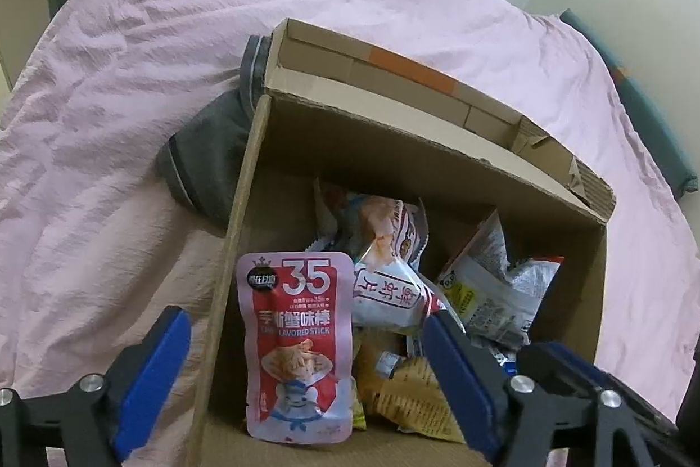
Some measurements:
What width must the gripper clear to close on the red snack bag near x=296, y=300 (centimeters)? Number only.
Answer:
5.6
Taking depth into account, what's the distance between the cardboard box near x=352, y=114 and the pink cover near x=80, y=243 (centimeters)? Number only.
Answer:
21.6
